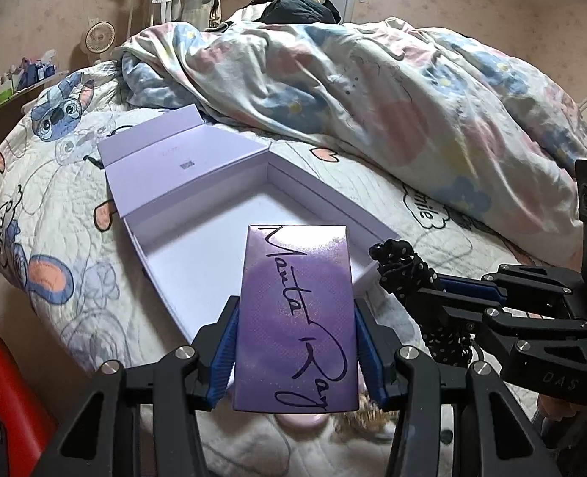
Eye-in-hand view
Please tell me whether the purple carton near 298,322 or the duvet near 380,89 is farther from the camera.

The duvet.

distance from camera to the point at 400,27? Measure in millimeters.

About 512 mm.

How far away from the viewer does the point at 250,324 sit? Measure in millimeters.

Estimated at 101 mm.

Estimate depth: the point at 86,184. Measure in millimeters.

Roughly 336 mm.

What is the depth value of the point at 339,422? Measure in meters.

The camera is 0.184 m from the point at 339,422.

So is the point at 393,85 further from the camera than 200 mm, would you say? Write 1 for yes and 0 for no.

1

